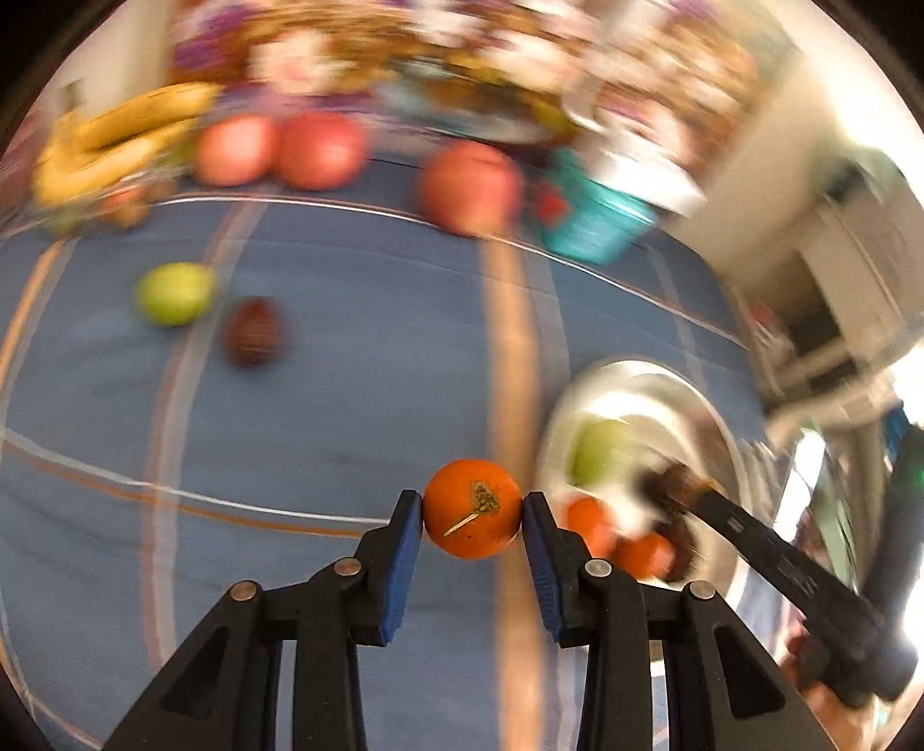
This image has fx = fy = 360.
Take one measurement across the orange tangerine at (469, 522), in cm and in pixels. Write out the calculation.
True size ≈ 3.3 cm
Endpoints: (465, 559), (478, 459)
Size in the image = √((478 - 465)² + (559 - 459)²) = 101 px
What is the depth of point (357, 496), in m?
0.170
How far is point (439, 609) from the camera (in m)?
0.163
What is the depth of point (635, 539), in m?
0.199
